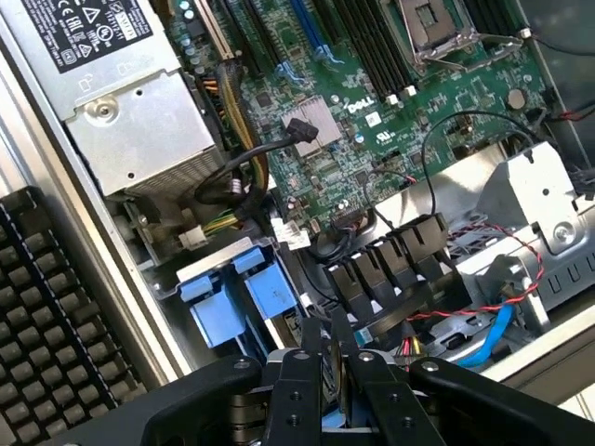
Operator: does the camera sit more than 0.09 meters from the power supply at x=112, y=121
Reply YES or NO.
Robot: YES
Operator: Tell me how much more distant the motherboard at x=372, y=103 is than point x=245, y=358. Measure in m.
Robot: 0.251 meters
